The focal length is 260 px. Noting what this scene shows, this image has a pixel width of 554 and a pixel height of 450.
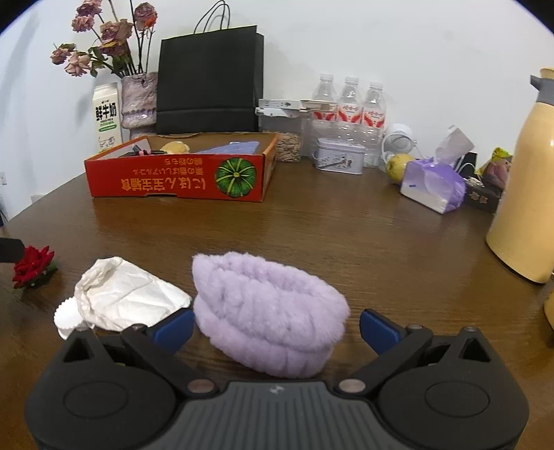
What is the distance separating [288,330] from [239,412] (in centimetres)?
7.7

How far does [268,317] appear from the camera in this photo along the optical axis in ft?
0.410

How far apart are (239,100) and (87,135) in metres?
0.635

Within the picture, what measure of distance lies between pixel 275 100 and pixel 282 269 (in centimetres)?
48.6

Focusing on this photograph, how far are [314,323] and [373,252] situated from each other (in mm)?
178

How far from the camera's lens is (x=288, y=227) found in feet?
1.012

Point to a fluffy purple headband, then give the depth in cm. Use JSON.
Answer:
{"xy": [270, 312], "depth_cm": 12.6}

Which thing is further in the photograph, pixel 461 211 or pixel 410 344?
pixel 461 211

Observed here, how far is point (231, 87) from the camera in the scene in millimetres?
478

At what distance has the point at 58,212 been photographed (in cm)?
33.1

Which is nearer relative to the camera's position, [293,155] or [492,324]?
[492,324]

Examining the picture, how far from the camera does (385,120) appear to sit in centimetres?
56.4

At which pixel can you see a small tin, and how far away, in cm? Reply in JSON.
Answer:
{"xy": [339, 159], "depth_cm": 51.8}

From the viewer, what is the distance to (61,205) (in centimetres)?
35.7

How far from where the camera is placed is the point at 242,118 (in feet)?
1.689

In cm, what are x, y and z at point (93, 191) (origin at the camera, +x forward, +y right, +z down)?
(37.2, -33.4, -10.6)

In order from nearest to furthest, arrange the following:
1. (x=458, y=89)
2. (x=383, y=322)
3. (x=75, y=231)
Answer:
(x=383, y=322)
(x=75, y=231)
(x=458, y=89)

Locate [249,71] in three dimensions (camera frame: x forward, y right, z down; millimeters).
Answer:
(449, -60, -380)

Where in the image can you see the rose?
(31, 265)

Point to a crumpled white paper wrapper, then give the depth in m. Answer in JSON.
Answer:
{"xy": [121, 298], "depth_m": 0.166}

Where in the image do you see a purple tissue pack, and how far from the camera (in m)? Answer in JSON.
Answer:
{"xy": [433, 183], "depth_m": 0.387}

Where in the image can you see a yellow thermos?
[526, 194]

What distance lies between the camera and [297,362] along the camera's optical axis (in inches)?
5.12
